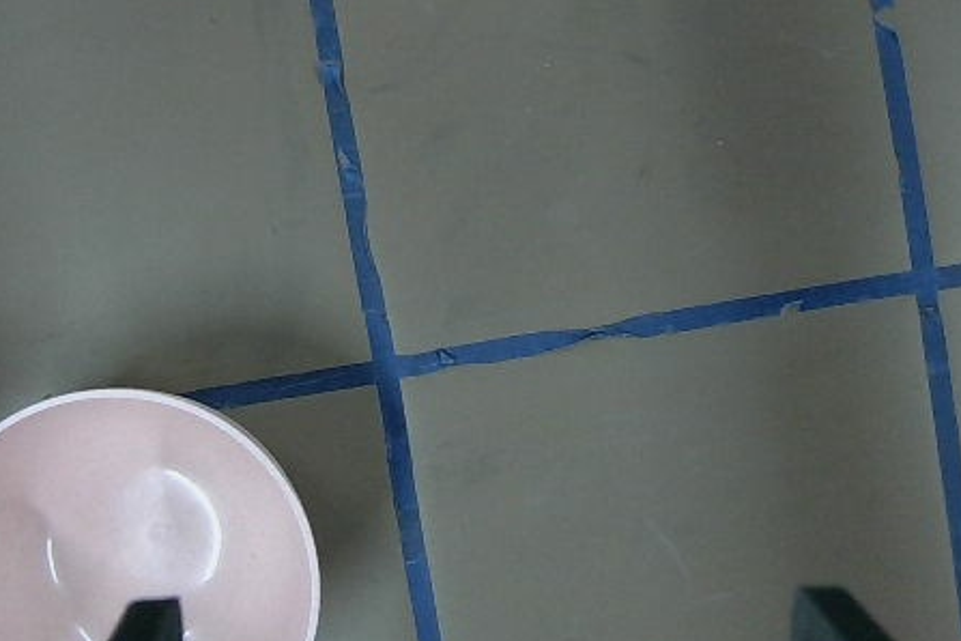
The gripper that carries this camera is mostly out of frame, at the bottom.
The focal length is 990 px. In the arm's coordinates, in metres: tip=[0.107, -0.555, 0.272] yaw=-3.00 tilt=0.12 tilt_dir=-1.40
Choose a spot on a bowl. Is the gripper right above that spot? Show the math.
Bowl: pixel (108, 497)
Spot straight below the gripper: (440, 408)
Offset right in the picture ≈ -0.142 m
Offset up in the picture ≈ -0.034 m
Picture right, in the arm's axes = (cos(yaw), sin(yaw)) = (cos(-3.00), sin(-3.00)) = (-0.990, -0.141)
Picture up, in the arm's axes = (-sin(yaw), cos(yaw)) = (0.141, -0.990)
Move = offset right × picture right + offset up × picture up = -0.142 × (-0.990, -0.141) + (-0.034) × (0.141, -0.990) = (0.136, 0.054) m
Goal = tip + move = (0.107, -0.555) + (0.136, 0.054) = (0.243, -0.501) m
Distance to move = √(0.136² + 0.054²) = 0.146 m
Lined up (within 0.02 m)? 0.146 ≥ 0.02, so no
